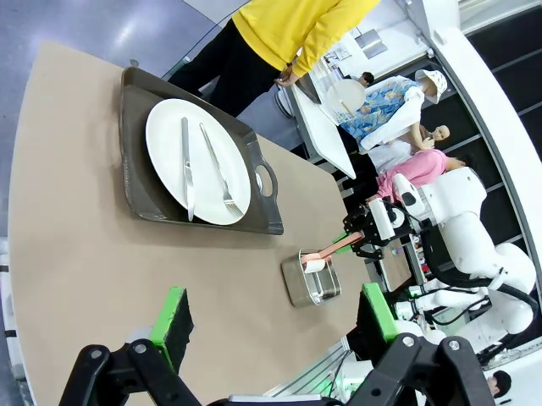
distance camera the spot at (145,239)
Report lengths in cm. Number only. 39.7
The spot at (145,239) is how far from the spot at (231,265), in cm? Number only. 17.6
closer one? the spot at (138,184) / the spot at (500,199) spot at (138,184)
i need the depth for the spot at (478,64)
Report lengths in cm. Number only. 367.8
